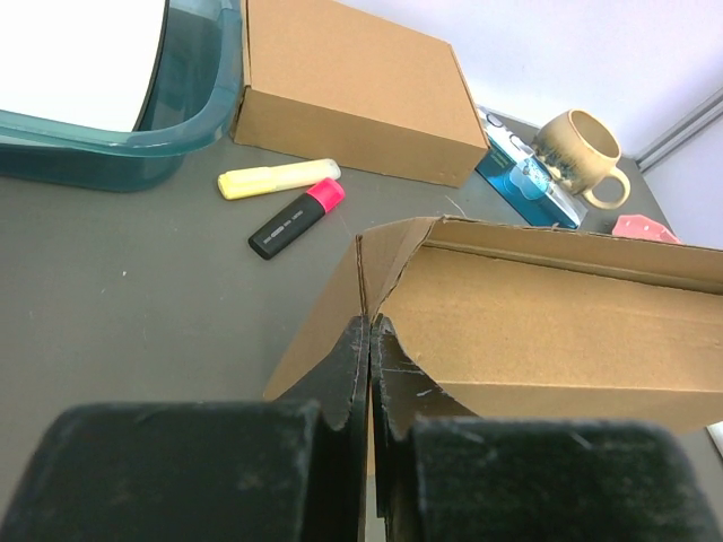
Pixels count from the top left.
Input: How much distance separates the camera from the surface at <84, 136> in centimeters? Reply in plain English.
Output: From the lens, the surface at <84, 136> is about 25.4 centimeters away.
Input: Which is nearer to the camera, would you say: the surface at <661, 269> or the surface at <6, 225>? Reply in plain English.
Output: Checking the surface at <661, 269> against the surface at <6, 225>, the one with less depth is the surface at <661, 269>.
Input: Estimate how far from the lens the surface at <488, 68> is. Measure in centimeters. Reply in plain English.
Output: In camera coordinates, the surface at <488, 68> has a depth of 61.7 centimeters.
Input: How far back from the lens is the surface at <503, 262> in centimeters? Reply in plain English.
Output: The surface at <503, 262> has a depth from the camera of 19.9 centimeters.
